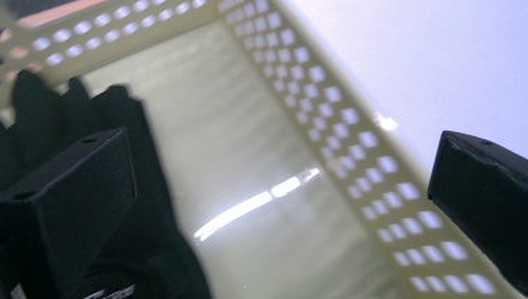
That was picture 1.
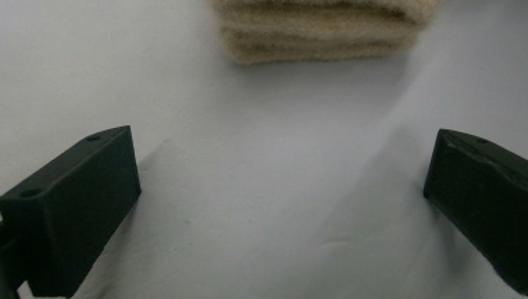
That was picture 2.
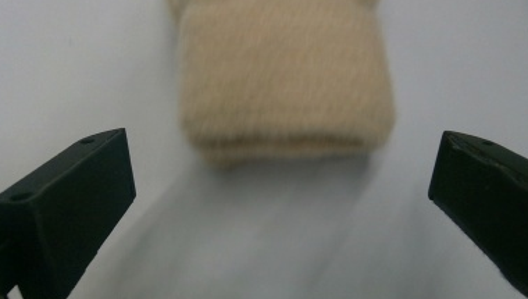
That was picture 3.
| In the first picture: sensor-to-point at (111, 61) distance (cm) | 24 |
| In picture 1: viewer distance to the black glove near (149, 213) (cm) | 16 |
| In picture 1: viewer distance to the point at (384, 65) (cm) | 25 |
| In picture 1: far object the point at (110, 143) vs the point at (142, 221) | point at (142, 221) |
